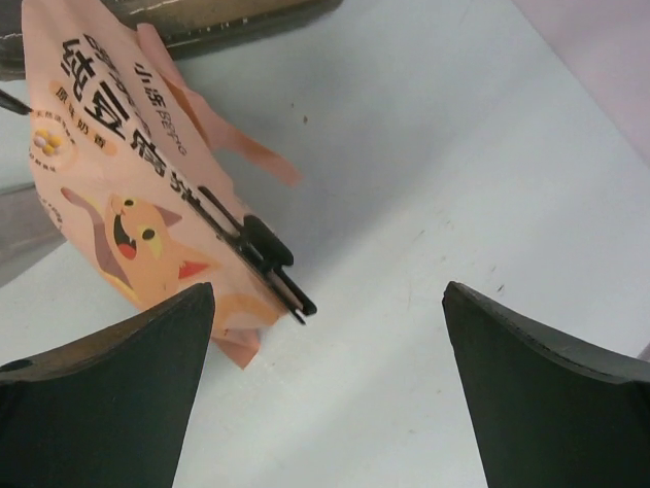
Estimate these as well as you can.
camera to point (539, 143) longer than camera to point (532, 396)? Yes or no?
Yes.
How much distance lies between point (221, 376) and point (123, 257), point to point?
16.6 centimetres.
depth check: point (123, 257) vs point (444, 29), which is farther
Point (444, 29).
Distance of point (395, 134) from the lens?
42.6 centimetres.
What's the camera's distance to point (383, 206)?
42.0 centimetres.
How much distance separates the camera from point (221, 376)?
39.0 centimetres.
